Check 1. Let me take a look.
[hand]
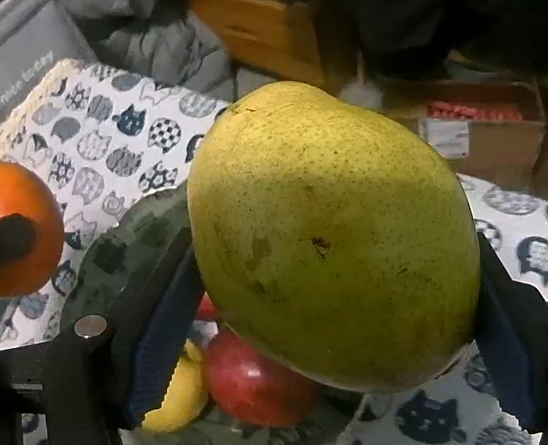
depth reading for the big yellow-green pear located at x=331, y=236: 8 centimeters
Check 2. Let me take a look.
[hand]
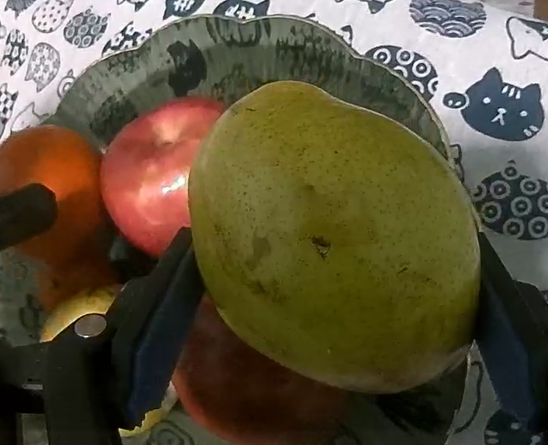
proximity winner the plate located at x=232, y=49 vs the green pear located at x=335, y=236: the green pear
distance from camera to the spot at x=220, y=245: 9 centimeters
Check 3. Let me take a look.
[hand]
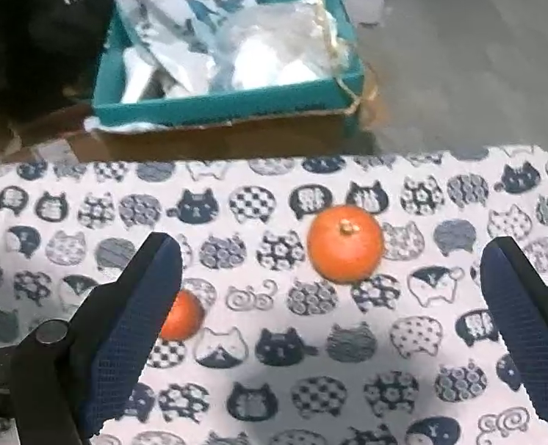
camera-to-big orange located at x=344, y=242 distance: 35 centimeters
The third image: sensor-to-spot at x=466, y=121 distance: 96 centimeters
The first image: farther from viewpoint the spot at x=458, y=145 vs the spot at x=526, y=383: the spot at x=458, y=145
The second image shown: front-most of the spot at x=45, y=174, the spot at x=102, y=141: the spot at x=45, y=174
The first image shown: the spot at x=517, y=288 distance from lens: 9 centimeters
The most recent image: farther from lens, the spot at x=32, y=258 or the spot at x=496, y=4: the spot at x=496, y=4
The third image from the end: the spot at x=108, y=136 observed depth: 47 centimeters
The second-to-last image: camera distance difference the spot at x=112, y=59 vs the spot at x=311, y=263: 15 centimeters
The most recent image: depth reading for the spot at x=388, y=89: 104 centimeters
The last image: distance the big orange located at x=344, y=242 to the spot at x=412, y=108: 76 centimeters
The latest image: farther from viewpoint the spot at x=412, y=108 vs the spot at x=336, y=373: the spot at x=412, y=108
